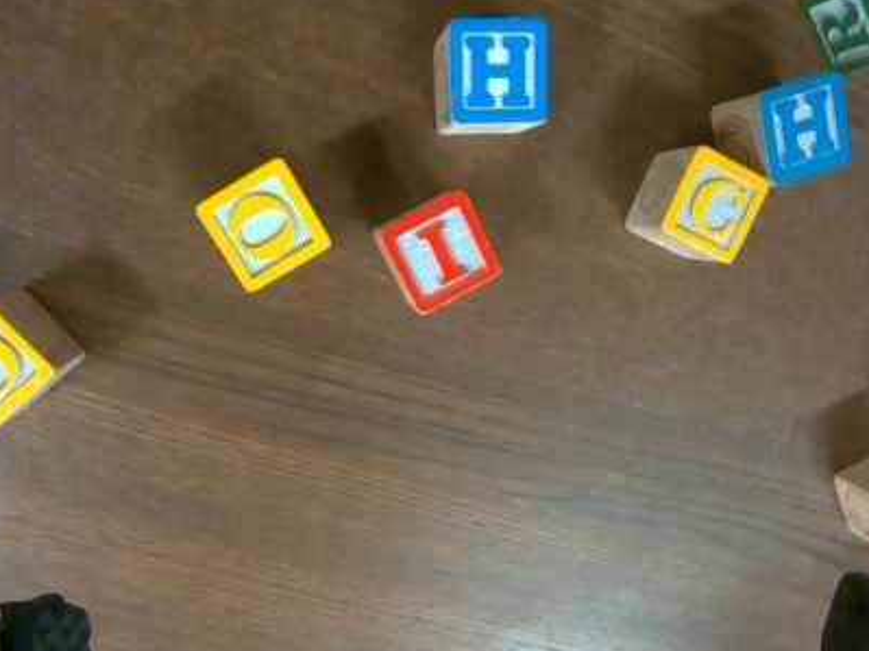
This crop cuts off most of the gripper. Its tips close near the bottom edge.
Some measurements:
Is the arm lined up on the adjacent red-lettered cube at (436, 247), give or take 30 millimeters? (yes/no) Yes.
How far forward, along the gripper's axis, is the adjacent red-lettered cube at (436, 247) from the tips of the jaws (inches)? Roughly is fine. Measured along the approach axis, the fingertips are short of the adjacent red-lettered cube at (436, 247) by 6 inches.
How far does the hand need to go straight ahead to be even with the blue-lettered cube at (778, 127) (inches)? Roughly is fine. The approach depth from the fingertips to the blue-lettered cube at (778, 127) is about 7 inches.
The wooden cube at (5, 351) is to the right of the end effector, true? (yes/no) No.
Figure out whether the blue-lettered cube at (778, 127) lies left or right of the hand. Horizontally, the blue-lettered cube at (778, 127) is offset from the gripper to the right.
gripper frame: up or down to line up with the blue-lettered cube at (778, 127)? In the gripper's frame, the vertical direction toward the blue-lettered cube at (778, 127) is up.
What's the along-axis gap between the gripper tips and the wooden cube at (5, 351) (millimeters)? Along where the gripper points, the separation between its tips and the wooden cube at (5, 351) is 122 millimeters.
